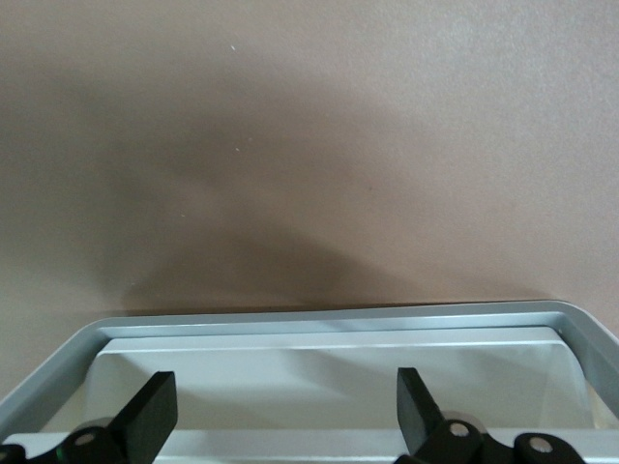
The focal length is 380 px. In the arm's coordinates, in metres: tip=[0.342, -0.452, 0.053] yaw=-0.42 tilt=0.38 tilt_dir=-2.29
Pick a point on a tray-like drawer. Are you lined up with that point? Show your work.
Tray-like drawer: pixel (328, 318)
Going straight down, the gripper lands at: (306, 296)
Gap right in the picture ~ 0.014 m
Gap up in the picture ~ -0.006 m
Picture right, in the arm's axes = (cos(yaw), sin(yaw)) = (cos(-0.42), sin(-0.42)) = (0.913, -0.408)
Picture up, in the arm's axes = (-sin(yaw), cos(yaw)) = (0.408, 0.913)
Move = gap right * picture right + gap up * picture up = 0.014 * (0.913, -0.408) + (-0.006) * (0.408, 0.913) = (0.010, -0.011) m
Goal = tip + move = (0.342, -0.452) + (0.010, -0.011) = (0.352, -0.463) m
Distance to move = sqrt(0.010**2 + (-0.011)**2) = 0.015 m
Lined up (within 0.02 m)? 0.015 < 0.02, so yes
